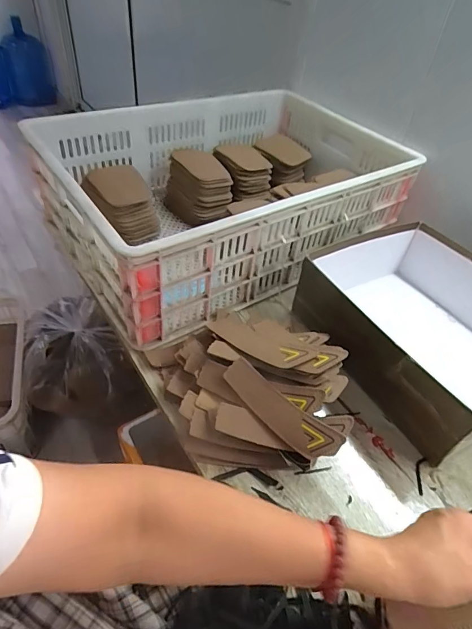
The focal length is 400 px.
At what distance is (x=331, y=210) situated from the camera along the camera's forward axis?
0.67 m

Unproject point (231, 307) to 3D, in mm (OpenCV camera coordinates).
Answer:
(-8, -12, 671)

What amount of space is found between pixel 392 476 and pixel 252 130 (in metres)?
0.84

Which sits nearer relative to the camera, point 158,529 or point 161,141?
point 158,529

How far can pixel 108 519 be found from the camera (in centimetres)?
26.1

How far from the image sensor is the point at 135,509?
0.27 metres

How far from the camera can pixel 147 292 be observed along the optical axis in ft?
1.70

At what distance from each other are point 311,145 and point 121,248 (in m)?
0.74

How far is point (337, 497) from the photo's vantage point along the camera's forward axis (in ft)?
1.51

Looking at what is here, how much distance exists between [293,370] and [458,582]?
0.25 m

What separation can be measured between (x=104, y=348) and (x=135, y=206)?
1.382 feet

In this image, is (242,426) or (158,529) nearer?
(158,529)

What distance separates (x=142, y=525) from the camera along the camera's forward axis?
0.898 feet

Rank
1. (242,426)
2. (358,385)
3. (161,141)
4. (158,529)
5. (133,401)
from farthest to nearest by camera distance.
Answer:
(133,401) → (161,141) → (358,385) → (242,426) → (158,529)

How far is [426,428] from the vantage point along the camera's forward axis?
1.614 ft

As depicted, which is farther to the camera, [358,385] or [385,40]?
[385,40]

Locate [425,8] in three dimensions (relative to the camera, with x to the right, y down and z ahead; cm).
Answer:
(56.1, -90.7, 117.2)

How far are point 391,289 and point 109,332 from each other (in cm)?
67.3

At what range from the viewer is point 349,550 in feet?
0.96

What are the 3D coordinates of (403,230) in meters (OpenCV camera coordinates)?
(0.309, -0.154, 0.728)

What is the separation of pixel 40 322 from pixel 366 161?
0.88 meters

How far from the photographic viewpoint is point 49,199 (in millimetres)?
723

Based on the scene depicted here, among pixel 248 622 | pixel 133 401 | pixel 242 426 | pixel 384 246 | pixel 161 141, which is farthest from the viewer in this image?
pixel 133 401
